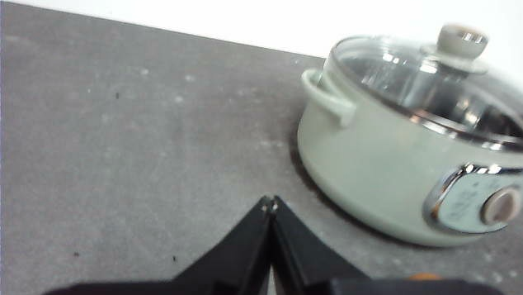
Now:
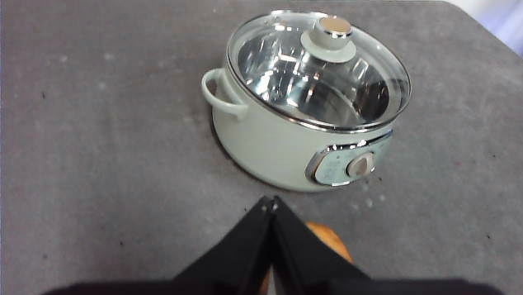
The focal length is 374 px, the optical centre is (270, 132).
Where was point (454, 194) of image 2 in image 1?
out of view
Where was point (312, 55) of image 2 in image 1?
[434, 62]
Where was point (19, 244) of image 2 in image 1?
[48, 232]
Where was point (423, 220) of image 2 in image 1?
out of view
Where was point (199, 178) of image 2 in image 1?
hidden
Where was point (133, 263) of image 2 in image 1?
hidden
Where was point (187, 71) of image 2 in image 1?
[267, 103]
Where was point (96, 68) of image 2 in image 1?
[175, 84]
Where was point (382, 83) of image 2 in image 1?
[511, 122]
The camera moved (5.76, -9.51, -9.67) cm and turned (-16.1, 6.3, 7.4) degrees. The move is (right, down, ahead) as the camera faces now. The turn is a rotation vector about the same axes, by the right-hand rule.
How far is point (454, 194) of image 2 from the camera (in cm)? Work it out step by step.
Same point in image 1: out of view, so can't triangulate
Depth ≈ 56.9 cm
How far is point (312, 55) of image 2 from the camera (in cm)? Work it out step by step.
Same point in image 1: (434, 62)
Lens distortion: small
Corrected for the turn = (434, 62) rotated by (16.1, -6.3, -7.4) degrees = (383, -70)
Disparity in y = -70 − 55 = -125 px
Pixels from centre = -70 − 132 = -202 px
Depth = (focal length × move down − pixels from centre × move ahead) ÷ disparity = (374 × (-9.51) − (-202) × (-9.67)) ÷ (-125) = (-3556.74 − 1953.34) ÷ (-125) = -5510.08 ÷ (-125) = 44.1 cm
